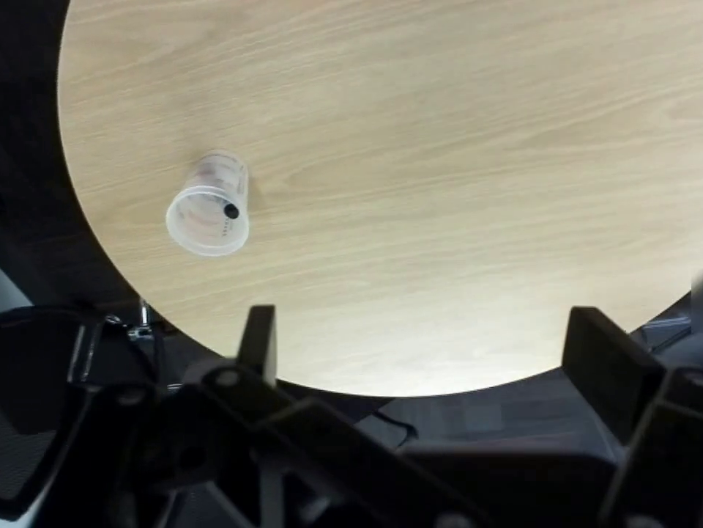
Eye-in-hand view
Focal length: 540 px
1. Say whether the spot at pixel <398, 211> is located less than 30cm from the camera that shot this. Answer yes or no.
no
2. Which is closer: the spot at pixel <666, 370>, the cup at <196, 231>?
the spot at pixel <666, 370>
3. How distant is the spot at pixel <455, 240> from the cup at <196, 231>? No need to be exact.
36cm
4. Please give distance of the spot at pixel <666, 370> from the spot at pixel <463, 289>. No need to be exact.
71cm
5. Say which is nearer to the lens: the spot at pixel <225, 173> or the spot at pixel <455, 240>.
the spot at pixel <225, 173>
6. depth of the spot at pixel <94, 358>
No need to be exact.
117cm
